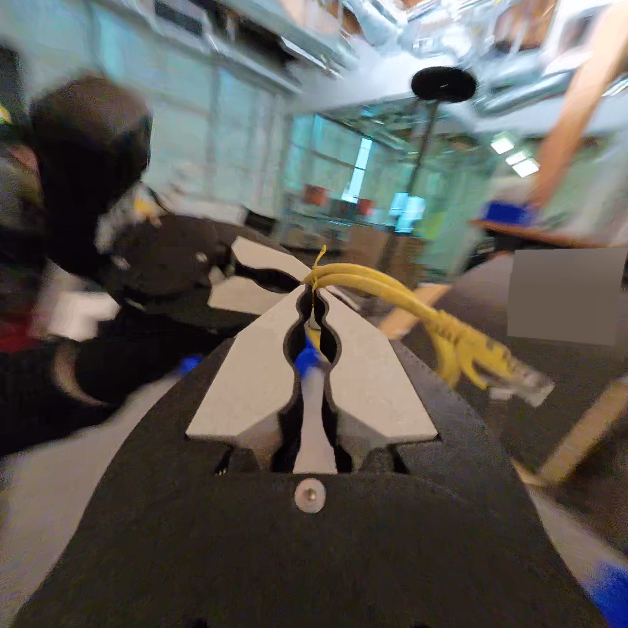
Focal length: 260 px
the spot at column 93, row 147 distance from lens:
9.3 centimeters
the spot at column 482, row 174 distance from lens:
410.4 centimeters
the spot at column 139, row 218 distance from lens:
16.4 centimeters
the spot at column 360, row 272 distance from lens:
13.8 centimeters
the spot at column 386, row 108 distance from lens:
420.4 centimeters
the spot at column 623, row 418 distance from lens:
69.9 centimeters
